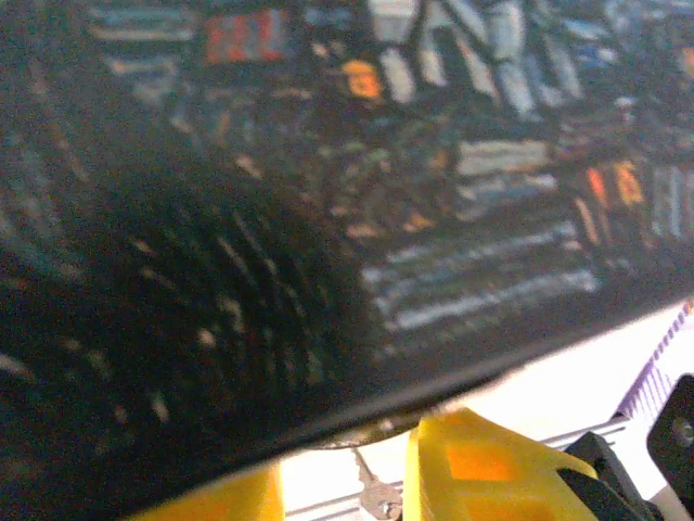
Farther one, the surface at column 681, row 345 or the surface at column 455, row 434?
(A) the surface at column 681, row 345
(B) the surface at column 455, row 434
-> A
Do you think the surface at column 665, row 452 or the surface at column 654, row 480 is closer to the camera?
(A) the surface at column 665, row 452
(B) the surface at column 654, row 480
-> A
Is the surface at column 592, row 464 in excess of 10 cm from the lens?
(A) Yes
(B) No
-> A
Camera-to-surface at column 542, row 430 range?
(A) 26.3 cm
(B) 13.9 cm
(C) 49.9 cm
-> C
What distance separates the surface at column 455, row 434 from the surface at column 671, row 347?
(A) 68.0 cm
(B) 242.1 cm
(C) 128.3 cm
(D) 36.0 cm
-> A
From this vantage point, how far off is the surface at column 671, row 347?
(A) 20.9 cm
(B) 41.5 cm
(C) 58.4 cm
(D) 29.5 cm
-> C
